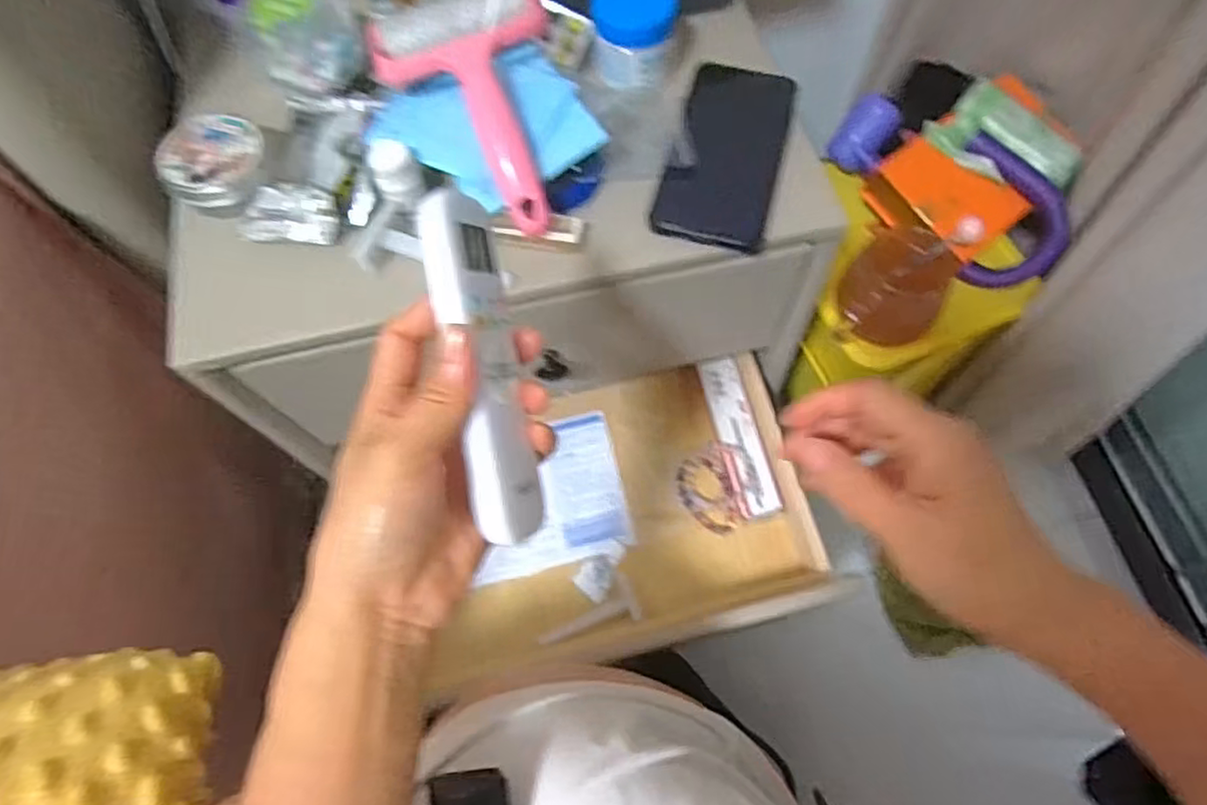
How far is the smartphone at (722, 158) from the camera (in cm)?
46.7
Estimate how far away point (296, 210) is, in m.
0.43
